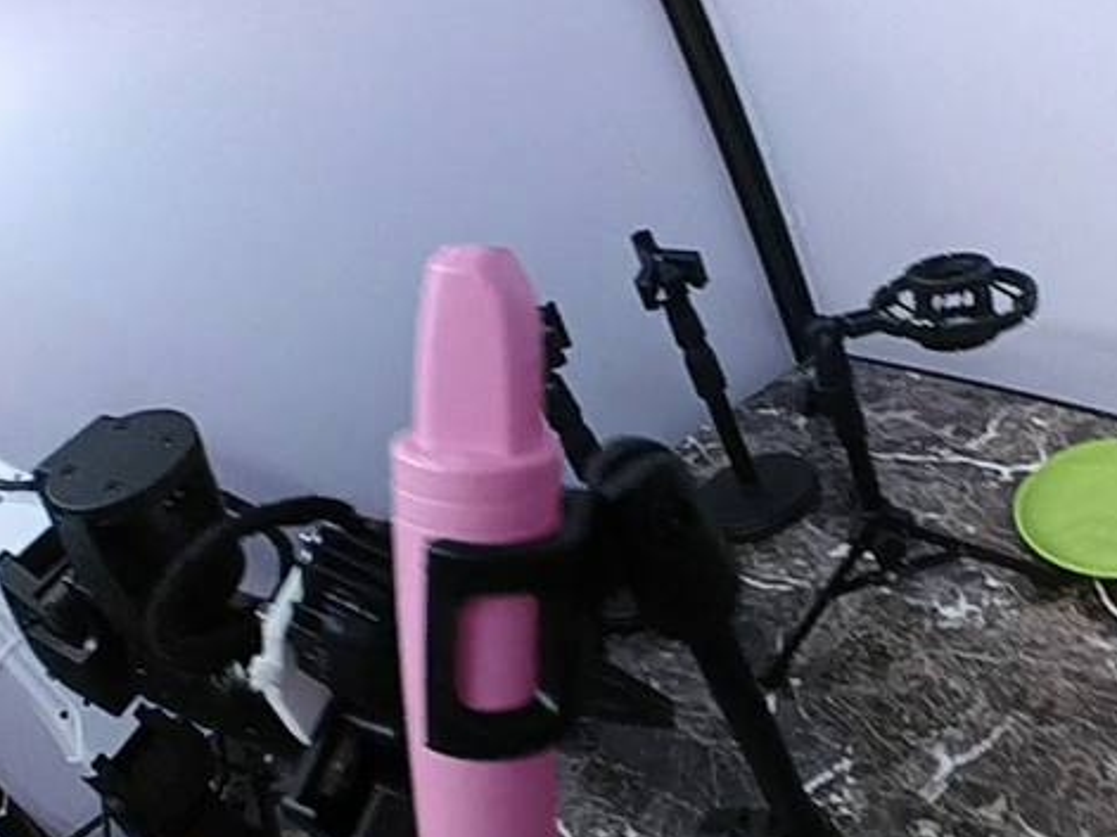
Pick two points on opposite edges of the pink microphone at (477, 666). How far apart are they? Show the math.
Physical span ≈ 2.8 cm
Opposite edges: (402, 669), (539, 665)
Span in pixels = √((539 - 402)² + (669 - 665)²) = 137 px
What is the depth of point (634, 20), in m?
0.718
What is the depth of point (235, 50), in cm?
54.5
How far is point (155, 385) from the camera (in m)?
0.598
